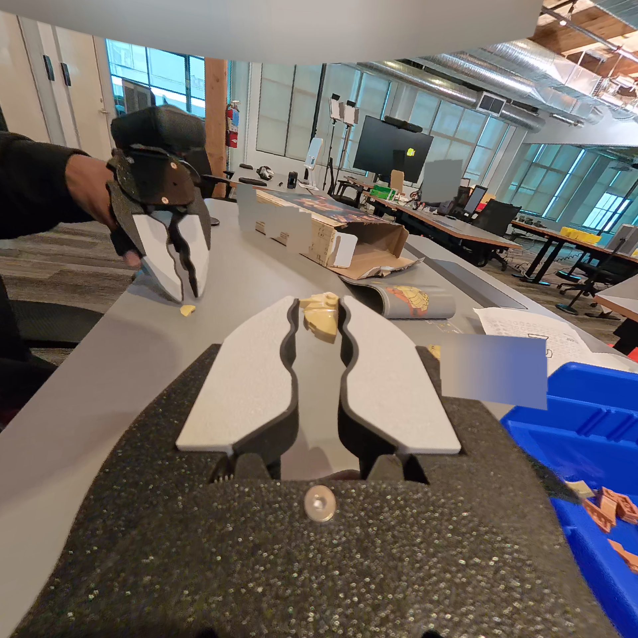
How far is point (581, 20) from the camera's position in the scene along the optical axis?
3.737 metres

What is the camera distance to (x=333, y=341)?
0.122 m

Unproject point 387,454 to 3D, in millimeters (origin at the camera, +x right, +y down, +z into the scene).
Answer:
(17, 33, 65)

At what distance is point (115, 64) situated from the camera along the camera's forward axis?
410.1cm

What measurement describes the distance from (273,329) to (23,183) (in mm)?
386

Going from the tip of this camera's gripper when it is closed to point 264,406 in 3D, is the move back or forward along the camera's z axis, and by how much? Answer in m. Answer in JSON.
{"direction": "back", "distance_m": 0.072}

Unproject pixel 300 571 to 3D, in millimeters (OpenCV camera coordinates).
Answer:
(-3, 39, 42)

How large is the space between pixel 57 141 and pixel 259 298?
11.095 feet

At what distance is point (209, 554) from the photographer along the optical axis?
4.3cm

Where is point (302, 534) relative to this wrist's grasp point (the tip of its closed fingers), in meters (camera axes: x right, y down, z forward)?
(-0.003, 0.046, -0.098)

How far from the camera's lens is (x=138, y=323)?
263 mm

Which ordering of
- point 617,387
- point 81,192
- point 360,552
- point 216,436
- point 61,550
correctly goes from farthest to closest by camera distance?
point 81,192 → point 617,387 → point 61,550 → point 216,436 → point 360,552

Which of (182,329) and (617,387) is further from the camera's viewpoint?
(182,329)

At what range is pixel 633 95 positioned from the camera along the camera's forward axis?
463.3 cm

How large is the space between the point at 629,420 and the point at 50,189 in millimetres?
557

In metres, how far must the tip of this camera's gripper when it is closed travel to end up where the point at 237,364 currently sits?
0.069

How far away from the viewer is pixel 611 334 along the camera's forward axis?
2.989 m

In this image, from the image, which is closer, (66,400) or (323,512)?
(323,512)

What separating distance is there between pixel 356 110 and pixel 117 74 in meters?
3.829

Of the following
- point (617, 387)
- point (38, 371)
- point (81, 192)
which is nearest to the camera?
point (617, 387)

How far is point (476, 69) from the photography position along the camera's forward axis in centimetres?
464.2

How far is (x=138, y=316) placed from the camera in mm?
273

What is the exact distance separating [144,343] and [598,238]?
204.99 inches

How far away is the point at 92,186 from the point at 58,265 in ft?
7.345

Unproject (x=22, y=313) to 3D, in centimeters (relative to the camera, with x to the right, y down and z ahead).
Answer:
(-41.8, -0.8, 37.7)

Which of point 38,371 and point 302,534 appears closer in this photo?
point 302,534

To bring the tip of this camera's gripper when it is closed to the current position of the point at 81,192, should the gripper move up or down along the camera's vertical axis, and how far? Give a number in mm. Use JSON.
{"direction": "up", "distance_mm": 127}
